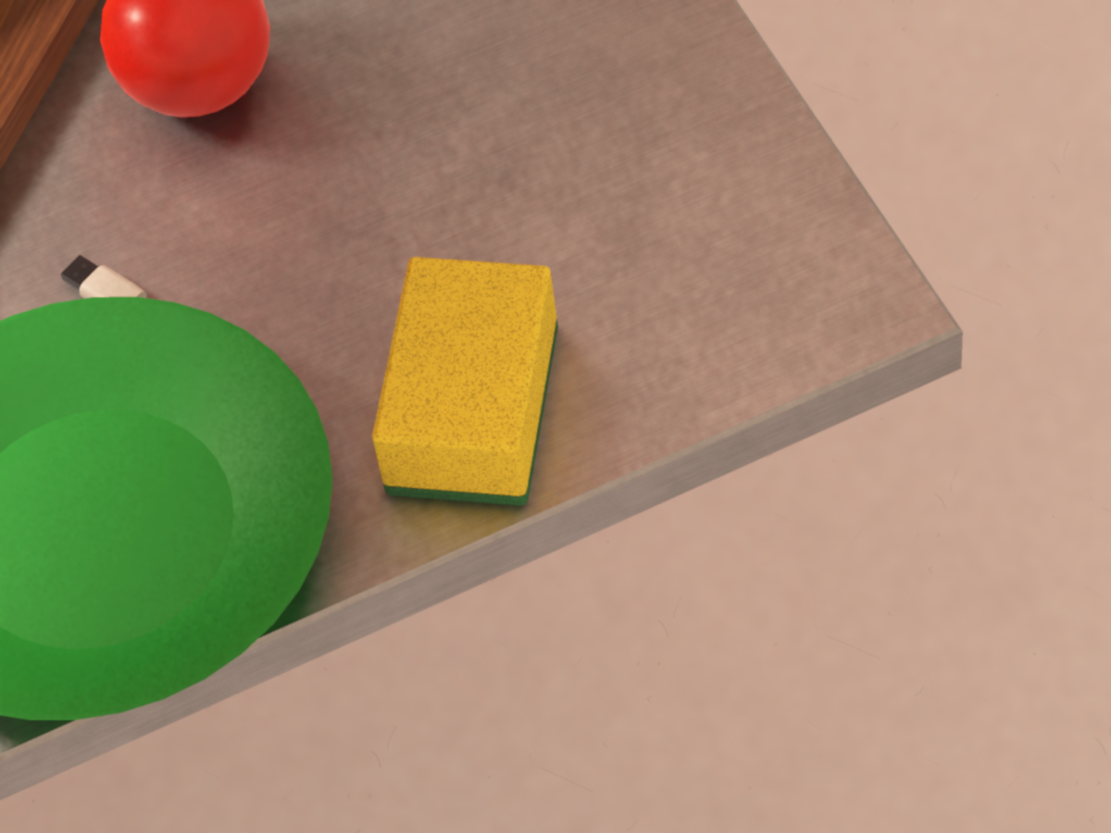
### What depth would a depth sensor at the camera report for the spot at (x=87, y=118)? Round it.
approximately 139 centimeters

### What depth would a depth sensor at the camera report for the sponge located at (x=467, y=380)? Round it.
approximately 125 centimeters

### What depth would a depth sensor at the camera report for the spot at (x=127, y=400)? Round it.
approximately 130 centimeters

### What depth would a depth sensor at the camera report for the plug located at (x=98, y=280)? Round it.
approximately 133 centimeters

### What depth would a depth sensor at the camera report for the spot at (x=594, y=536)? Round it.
approximately 202 centimeters

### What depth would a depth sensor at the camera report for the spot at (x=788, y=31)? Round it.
approximately 223 centimeters

